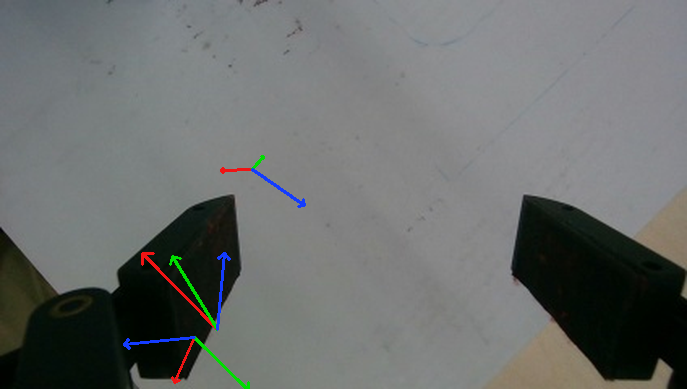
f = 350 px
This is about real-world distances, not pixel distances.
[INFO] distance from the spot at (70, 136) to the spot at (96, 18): 9cm.
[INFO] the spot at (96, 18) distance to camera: 27cm.
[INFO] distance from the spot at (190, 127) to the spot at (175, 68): 5cm.
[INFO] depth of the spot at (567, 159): 28cm.
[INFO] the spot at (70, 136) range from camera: 26cm.
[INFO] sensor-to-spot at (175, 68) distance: 27cm.
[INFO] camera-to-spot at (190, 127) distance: 27cm.
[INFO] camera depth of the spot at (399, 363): 26cm.
